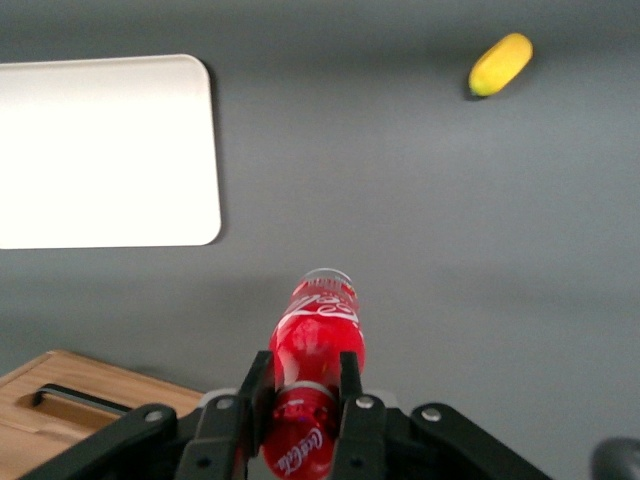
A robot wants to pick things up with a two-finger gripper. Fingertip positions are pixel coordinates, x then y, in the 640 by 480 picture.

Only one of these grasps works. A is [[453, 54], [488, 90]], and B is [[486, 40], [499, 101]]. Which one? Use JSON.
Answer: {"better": "B", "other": "finger_hits_object"}

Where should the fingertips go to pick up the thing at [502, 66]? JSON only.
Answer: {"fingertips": [[478, 48], [512, 86]]}

